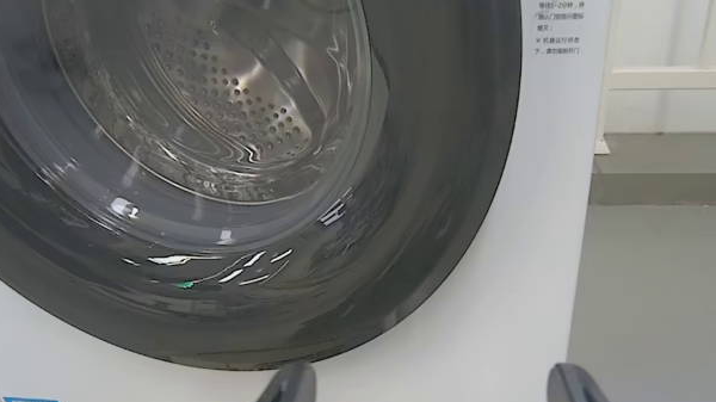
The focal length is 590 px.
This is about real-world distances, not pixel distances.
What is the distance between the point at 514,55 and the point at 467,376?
284 mm

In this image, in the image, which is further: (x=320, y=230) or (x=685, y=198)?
(x=685, y=198)

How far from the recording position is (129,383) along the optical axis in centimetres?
56.4

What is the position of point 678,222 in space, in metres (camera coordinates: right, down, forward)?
(0.602, 0.037, 1.075)

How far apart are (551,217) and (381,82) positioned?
0.501 feet

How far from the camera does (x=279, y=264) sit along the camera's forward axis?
1.460ft

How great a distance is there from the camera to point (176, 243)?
49.1cm

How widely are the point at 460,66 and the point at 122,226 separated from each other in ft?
0.989

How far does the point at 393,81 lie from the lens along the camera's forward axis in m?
0.375

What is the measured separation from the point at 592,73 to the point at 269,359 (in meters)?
0.316

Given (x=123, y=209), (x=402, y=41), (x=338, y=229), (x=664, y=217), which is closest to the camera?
(x=402, y=41)

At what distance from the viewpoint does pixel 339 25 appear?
404mm

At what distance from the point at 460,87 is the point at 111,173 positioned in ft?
0.992

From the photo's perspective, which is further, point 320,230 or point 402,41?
point 320,230

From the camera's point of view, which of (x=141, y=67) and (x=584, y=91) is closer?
(x=584, y=91)

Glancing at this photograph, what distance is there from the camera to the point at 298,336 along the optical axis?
0.449 meters

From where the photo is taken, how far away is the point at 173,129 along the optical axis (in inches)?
19.30

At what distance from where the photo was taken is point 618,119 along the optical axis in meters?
1.311

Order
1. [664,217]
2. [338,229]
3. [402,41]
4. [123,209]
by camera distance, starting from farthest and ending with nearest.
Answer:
[664,217] → [123,209] → [338,229] → [402,41]

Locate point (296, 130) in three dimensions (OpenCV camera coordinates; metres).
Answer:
(-0.046, -0.051, 0.461)

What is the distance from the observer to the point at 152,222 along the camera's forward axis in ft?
1.643

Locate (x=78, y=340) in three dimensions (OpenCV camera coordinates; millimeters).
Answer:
(-255, 128, 548)

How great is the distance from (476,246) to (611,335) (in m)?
0.469
